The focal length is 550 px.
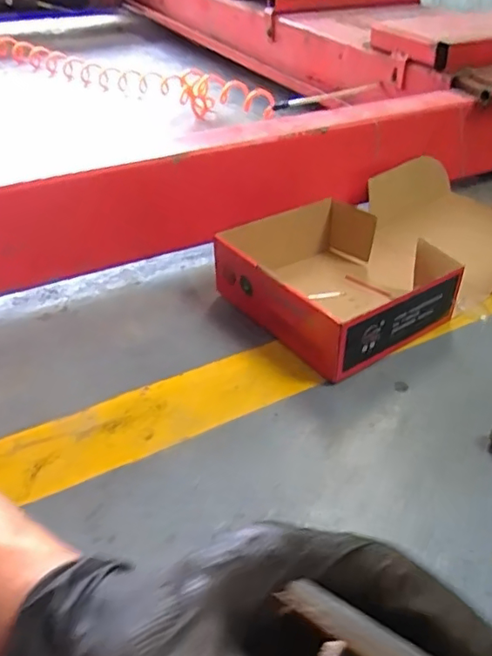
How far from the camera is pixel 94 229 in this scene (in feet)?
2.521

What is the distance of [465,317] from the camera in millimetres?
756

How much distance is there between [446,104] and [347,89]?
331 mm

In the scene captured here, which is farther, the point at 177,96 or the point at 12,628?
the point at 177,96

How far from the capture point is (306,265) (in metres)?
0.901

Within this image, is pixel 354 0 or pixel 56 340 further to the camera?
pixel 354 0

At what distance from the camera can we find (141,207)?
77.3 centimetres

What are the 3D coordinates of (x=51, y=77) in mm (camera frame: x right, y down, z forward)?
(-605, -783, 1885)

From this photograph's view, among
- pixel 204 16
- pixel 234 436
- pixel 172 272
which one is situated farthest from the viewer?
pixel 204 16

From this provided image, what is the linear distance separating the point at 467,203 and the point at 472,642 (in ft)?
3.179

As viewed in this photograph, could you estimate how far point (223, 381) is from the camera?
679mm

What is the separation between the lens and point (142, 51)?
2.095m

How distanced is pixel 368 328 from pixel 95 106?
1.467 meters

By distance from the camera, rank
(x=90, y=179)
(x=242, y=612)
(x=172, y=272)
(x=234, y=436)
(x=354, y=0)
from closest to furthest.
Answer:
(x=242, y=612) → (x=234, y=436) → (x=90, y=179) → (x=172, y=272) → (x=354, y=0)

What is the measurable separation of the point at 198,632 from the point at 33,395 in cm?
56.4

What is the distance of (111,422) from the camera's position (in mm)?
638

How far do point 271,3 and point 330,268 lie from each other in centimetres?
94.2

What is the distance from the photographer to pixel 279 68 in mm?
1504

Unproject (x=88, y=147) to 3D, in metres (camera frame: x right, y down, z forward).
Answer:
(-0.488, -0.561, 1.846)

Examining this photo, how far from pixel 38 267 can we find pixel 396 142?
61.0cm

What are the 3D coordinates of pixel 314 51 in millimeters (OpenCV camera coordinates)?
(174, -673, 1397)

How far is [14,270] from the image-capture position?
77.0cm

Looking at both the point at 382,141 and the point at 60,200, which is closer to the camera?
the point at 60,200
